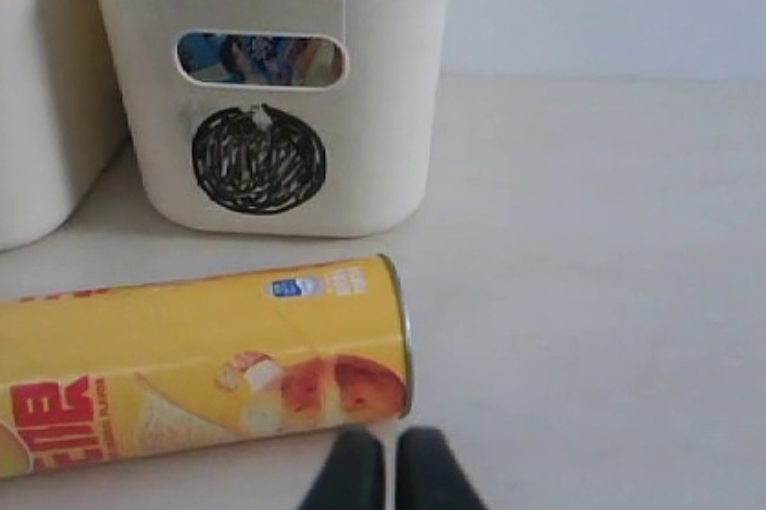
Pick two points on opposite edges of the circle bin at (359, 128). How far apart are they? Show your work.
Physical size: about 15.8 cm
Opposite edges: (112, 49), (441, 49)
Size in pixels = 441 - 112 = 329 px
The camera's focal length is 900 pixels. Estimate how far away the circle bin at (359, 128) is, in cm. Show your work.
Distance from the camera = focal length * physical size / size in pixels = 900 * 15.8 / 329 = 43.2 cm
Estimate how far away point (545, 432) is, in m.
0.371
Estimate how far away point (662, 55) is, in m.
0.654
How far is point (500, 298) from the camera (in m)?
0.445
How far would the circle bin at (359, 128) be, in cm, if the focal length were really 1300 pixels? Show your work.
Distance from the camera = focal length * physical size / size in pixels = 1300 * 15.8 / 329 = 62.4 cm
